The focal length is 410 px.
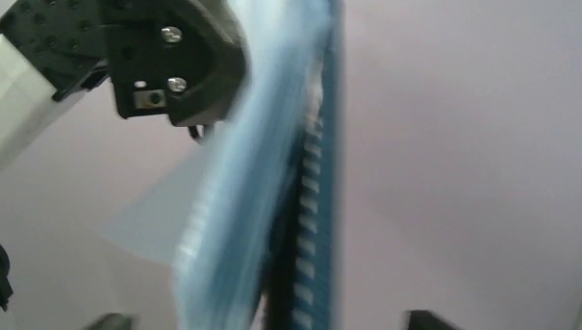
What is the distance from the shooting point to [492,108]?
0.60m

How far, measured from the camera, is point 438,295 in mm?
682

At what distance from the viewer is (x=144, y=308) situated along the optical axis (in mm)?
684

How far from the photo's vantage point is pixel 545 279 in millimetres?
678

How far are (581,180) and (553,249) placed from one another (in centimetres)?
11.5

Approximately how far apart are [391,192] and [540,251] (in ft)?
0.85

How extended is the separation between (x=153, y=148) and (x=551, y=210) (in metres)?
0.61

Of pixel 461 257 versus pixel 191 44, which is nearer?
pixel 191 44

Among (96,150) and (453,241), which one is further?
(453,241)

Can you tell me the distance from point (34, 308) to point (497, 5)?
2.833ft

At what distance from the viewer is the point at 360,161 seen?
0.62 m

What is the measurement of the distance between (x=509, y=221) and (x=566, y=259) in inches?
4.65

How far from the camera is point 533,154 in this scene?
62.3cm

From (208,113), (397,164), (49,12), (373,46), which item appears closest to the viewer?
(208,113)

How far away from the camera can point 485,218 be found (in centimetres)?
64.9

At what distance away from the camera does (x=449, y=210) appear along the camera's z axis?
0.64 metres

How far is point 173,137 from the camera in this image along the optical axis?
1.987 feet

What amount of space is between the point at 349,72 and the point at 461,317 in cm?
44.7

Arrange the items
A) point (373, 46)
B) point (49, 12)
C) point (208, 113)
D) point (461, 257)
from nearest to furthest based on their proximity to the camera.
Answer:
point (208, 113), point (49, 12), point (373, 46), point (461, 257)

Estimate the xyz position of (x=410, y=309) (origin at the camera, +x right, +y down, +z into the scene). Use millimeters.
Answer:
(197, 240, 687)

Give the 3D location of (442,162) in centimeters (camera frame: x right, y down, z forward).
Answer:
(22.1, -0.3, 62.4)

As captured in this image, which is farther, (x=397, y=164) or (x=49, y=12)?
(x=397, y=164)

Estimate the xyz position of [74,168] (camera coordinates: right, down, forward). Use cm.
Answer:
(-33.6, 0.6, 61.9)
